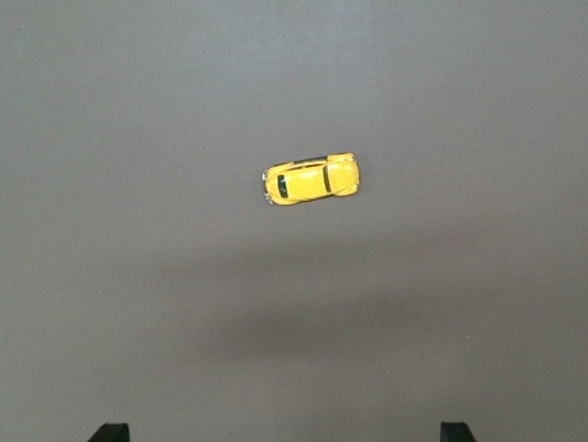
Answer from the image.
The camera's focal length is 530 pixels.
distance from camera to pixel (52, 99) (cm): 59.9
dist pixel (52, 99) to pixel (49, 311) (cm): 25.2
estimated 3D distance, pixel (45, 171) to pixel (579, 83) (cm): 61.7
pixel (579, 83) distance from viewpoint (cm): 58.0
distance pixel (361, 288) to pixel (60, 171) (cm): 37.7
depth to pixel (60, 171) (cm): 61.6
